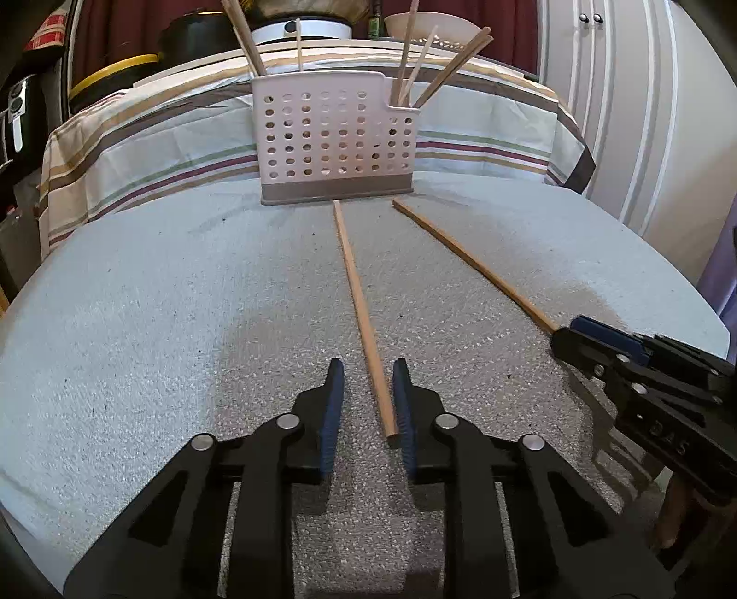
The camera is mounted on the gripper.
Input: Report the depth value at pixel 147,349. No need to be exact. Answer in a sentence.
Output: Pixel 147,349 is at a depth of 0.13 metres.
Input: How much is the distance from pixel 147,349 to pixel 372,106? No need to be exact. Answer in a sentence.
Output: The distance separating pixel 147,349 and pixel 372,106 is roughly 0.29 metres.
Input: how far pixel 552,199 from pixel 457,270
No need to be exact. Answer in a sentence.
Output: Pixel 552,199 and pixel 457,270 sit about 0.32 metres from each other.
Input: What's the camera depth reading for pixel 457,270? No need to be exact. Answer in a sentence.
Output: In this image, the depth of pixel 457,270 is roughly 0.20 metres.
Input: What depth would a depth sensor at the camera report for pixel 372,106? No need to be exact. Answer in a sentence.
Output: The distance between the lens and pixel 372,106 is 0.25 metres.
Input: Estimate depth: pixel 435,145. No need to be exact. Answer in a sentence.
Output: Pixel 435,145 is at a depth of 0.47 metres.
Input: Please report the distance between the lens and pixel 247,165. No need to be exact. Answer in a sentence.
Output: In this image, the depth of pixel 247,165 is roughly 0.44 metres.
Input: Which one is more distant from the lens: pixel 552,199 or pixel 260,362? Answer in a sentence.
Output: Of pixel 552,199 and pixel 260,362, the more remote from the camera is pixel 552,199.
